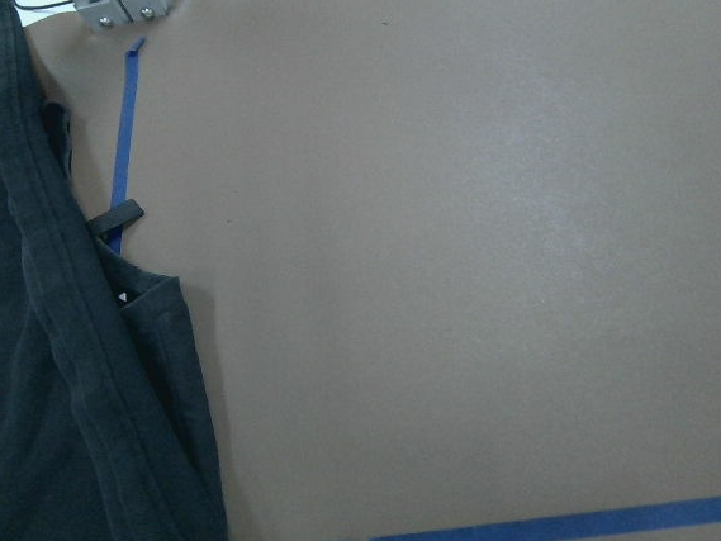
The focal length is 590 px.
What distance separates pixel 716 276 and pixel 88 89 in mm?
421

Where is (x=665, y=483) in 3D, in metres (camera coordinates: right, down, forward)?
(0.132, 0.092, 0.252)

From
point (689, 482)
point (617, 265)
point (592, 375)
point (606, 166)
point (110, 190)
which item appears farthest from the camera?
point (110, 190)

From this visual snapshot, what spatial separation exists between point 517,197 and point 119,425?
24.4 centimetres

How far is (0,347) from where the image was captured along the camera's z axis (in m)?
0.339

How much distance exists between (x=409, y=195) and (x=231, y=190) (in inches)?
4.39

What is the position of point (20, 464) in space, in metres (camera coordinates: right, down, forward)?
(-0.175, 0.100, 0.301)

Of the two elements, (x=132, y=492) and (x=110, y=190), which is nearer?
(x=132, y=492)

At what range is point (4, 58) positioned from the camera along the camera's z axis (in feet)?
1.424

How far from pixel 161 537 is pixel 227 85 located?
28.3cm

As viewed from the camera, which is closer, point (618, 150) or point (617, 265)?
point (617, 265)

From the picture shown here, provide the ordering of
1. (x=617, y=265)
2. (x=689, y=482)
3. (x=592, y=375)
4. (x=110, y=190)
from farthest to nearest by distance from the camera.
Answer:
(x=110, y=190)
(x=617, y=265)
(x=592, y=375)
(x=689, y=482)

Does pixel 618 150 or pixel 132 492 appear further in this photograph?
pixel 618 150

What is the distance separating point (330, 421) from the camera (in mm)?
288

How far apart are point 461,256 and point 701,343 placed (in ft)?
0.398

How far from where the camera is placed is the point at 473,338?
0.968 ft

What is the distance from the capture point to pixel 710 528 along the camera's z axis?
24.2cm

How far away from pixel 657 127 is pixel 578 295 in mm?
115

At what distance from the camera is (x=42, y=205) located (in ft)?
1.193

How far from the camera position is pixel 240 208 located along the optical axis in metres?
0.357

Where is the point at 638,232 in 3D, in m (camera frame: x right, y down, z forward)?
(0.144, -0.020, 0.305)

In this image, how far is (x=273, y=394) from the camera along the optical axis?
29.9 centimetres

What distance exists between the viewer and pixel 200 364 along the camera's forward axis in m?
0.315
